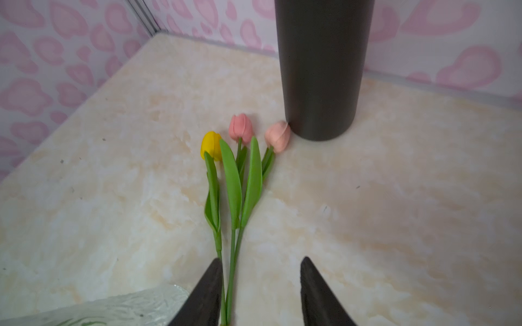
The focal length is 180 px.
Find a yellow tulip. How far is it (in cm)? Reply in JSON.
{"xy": [211, 147], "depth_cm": 27.2}
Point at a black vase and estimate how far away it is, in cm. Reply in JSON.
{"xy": [323, 28], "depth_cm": 14.5}
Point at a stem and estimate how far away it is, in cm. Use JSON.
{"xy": [232, 240], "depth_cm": 22.7}
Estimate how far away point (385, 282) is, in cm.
18.2
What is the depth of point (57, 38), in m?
0.467
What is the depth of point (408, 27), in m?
0.248
